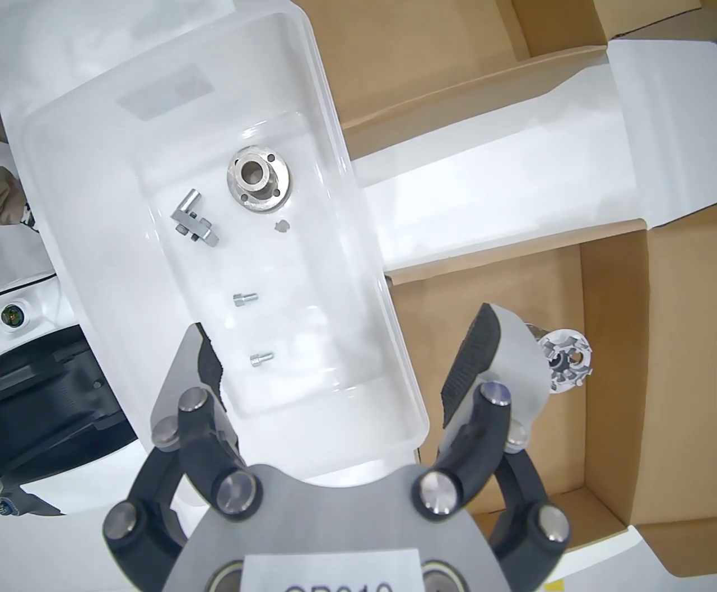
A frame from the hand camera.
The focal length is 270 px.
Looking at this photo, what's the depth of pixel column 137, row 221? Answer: 25.4 centimeters.
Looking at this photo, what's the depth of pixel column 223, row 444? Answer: 7.1 centimeters.
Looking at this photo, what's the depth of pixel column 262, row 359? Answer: 28.4 centimeters.
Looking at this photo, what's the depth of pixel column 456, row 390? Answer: 9.1 centimeters.
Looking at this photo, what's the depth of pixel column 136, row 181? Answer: 24.7 centimeters.
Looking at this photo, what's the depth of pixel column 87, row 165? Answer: 20.9 centimeters.
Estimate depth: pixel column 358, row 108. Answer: 24.2 centimeters.
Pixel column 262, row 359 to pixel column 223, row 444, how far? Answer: 22.3 centimeters.
